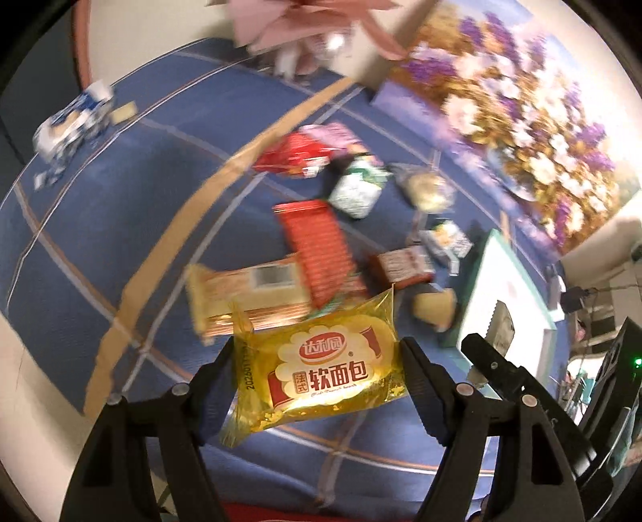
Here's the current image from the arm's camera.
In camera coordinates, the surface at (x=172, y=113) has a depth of 25.2 centimeters.
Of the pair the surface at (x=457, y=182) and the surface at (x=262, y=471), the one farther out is the surface at (x=457, y=182).
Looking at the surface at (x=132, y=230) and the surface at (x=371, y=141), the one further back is the surface at (x=371, y=141).
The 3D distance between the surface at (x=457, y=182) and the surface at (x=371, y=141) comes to 18.2 centimeters.
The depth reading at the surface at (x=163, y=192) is 21.6 centimeters.
